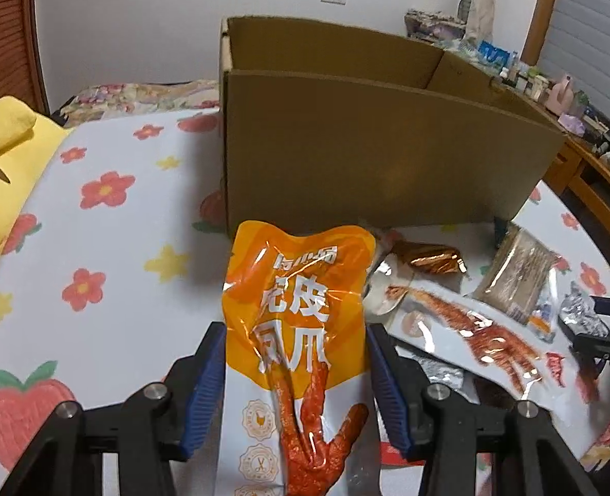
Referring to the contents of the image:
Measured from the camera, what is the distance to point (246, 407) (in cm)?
9.9

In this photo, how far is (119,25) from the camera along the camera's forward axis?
1.289 m

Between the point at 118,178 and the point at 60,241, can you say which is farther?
the point at 118,178

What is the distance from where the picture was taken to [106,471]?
105 mm

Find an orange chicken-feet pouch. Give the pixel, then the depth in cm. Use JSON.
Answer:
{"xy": [298, 370], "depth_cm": 10.5}

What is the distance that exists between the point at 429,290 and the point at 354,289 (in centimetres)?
10.7

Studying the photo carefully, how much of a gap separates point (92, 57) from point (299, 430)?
2219 millimetres

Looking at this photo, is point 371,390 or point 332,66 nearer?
point 371,390

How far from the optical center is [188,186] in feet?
0.831

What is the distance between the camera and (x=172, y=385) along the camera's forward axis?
0.254 ft

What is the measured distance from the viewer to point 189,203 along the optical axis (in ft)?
0.787

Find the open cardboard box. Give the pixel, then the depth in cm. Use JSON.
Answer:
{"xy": [383, 149], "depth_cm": 18.3}

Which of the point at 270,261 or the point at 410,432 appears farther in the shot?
the point at 270,261

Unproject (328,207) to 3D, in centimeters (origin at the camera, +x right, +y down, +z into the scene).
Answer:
(1.6, -2.7, 21.5)

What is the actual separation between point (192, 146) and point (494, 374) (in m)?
0.321

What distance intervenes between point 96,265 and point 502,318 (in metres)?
0.283

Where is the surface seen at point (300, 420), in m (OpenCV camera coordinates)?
(-0.001, 0.058, 0.095)

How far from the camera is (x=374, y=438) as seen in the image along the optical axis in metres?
0.093

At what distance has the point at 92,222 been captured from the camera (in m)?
0.210
